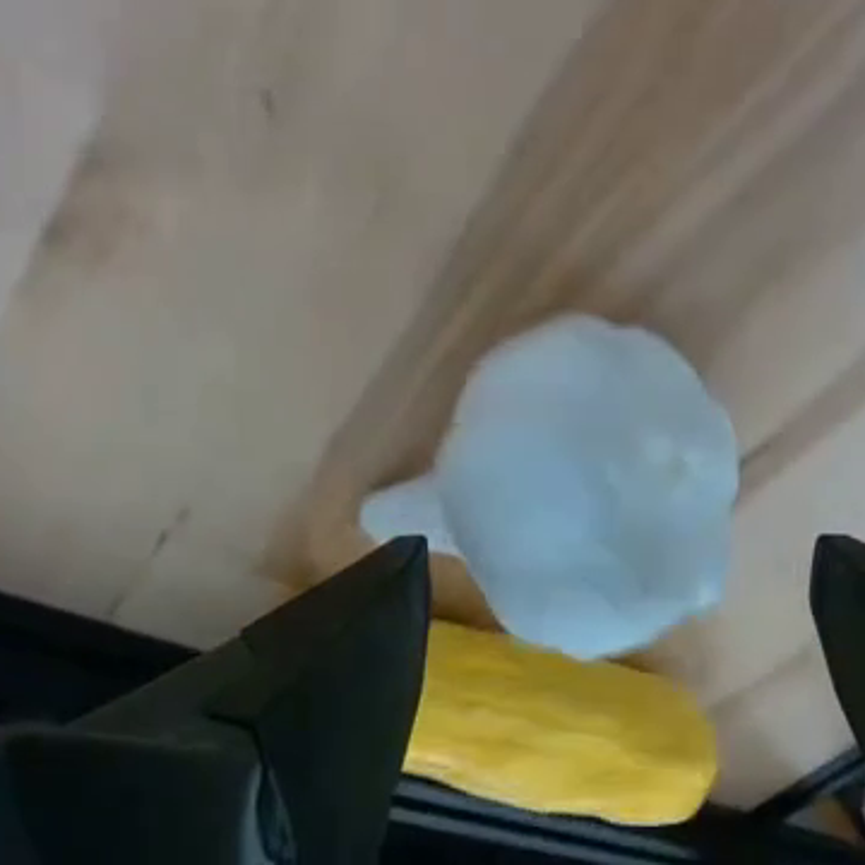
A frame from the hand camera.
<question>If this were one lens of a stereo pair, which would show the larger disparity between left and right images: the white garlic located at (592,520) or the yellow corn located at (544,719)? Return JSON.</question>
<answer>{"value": "the white garlic"}</answer>
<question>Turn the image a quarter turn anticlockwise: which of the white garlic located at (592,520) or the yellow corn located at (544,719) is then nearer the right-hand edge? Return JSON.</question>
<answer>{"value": "the yellow corn"}</answer>
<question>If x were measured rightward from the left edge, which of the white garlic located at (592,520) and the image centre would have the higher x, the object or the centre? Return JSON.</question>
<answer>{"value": "the object"}</answer>
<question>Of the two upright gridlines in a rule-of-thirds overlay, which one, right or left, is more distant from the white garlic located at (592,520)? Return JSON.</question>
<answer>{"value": "left"}</answer>
